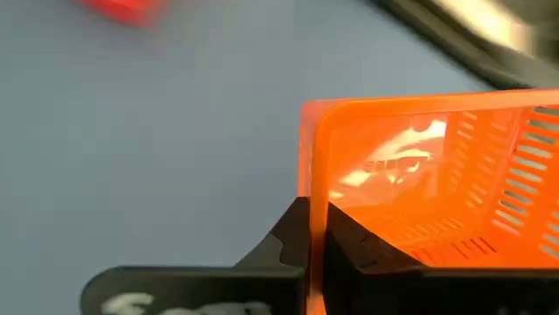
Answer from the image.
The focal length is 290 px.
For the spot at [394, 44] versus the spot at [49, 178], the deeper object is the spot at [394, 44].
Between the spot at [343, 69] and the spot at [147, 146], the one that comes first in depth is the spot at [147, 146].
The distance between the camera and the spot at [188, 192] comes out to 29 centimetres.
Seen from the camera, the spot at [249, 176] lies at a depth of 31 centimetres.
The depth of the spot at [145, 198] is 27 centimetres.
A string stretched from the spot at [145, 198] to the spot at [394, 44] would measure 38 centimetres.
